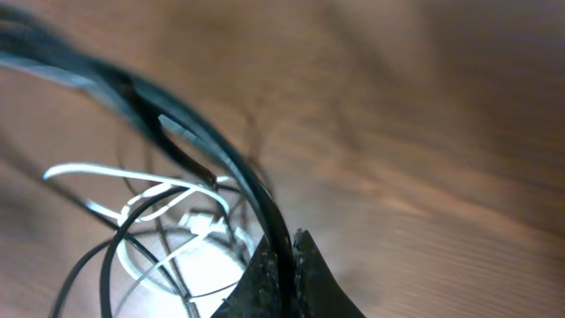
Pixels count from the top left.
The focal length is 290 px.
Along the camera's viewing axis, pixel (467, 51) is 8.6in out.
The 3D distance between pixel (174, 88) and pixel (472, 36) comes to 9.5in.
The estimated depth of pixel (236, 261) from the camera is 9.0in.
